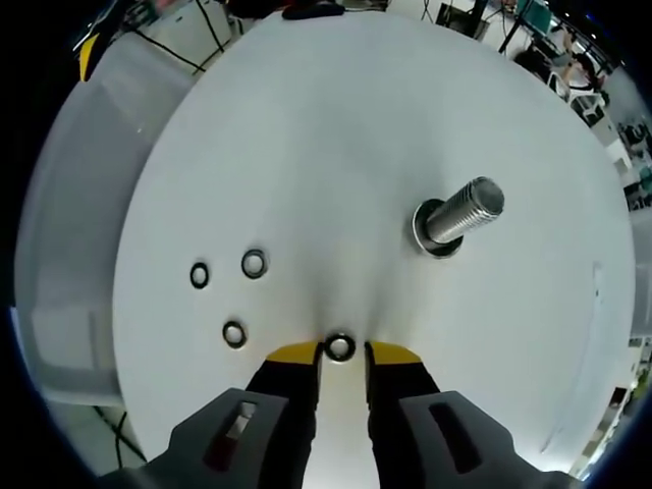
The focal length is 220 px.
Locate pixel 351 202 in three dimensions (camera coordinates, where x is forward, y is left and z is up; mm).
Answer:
(139, -12, 31)

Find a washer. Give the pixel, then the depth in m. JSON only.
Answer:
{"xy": [338, 347], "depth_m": 0.123}

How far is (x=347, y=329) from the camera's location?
12.5cm

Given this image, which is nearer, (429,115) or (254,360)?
(254,360)

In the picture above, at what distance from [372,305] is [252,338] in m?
0.08

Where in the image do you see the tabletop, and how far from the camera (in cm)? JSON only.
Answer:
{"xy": [307, 133], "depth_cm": 15.0}

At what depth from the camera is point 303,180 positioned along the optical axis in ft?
0.47

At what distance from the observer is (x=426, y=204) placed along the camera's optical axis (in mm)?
120

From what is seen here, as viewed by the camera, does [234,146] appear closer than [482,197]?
No

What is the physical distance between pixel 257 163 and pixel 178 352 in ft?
0.53

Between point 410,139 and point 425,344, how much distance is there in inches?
5.96

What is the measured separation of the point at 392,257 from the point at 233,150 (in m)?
0.15

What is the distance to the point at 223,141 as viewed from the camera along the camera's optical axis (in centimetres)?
15.2

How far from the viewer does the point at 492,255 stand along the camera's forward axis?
13.0cm

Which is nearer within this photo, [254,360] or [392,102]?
[254,360]

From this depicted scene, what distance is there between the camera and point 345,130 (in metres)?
0.15

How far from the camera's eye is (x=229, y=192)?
14.3 cm

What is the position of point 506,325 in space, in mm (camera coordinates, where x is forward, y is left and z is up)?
(120, -134, -60)

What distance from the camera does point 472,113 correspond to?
156 mm
